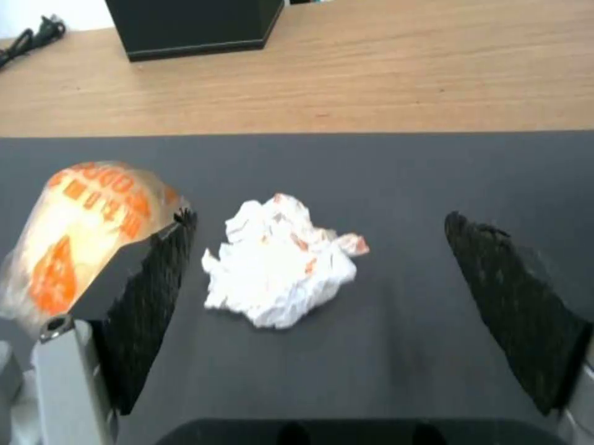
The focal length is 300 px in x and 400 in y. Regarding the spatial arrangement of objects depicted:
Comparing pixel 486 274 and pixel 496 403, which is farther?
pixel 496 403

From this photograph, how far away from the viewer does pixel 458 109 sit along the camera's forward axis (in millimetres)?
248

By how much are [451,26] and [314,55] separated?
153 millimetres

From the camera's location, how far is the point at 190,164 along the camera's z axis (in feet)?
0.82

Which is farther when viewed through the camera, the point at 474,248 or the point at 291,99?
the point at 291,99

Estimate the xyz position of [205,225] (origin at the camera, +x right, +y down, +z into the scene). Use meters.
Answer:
(-0.064, 0.001, 0.210)

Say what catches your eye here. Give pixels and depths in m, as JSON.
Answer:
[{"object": "dark mat", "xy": [383, 178], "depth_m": 0.212}, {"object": "crumpled white tissue", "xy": [282, 260], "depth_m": 0.155}]

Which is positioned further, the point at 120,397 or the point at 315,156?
the point at 315,156

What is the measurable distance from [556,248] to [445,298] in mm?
70

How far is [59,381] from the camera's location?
6.2 cm

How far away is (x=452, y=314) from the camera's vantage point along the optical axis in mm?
154

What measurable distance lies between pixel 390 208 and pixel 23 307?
217 mm

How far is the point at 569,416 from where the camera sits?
0.07 m

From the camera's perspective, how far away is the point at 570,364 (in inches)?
2.80

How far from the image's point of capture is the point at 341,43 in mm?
342

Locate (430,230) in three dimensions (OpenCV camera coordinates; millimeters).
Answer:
(81, 4, 184)

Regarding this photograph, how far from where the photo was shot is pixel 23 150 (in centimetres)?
29.9

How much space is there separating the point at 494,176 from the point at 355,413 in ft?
0.50
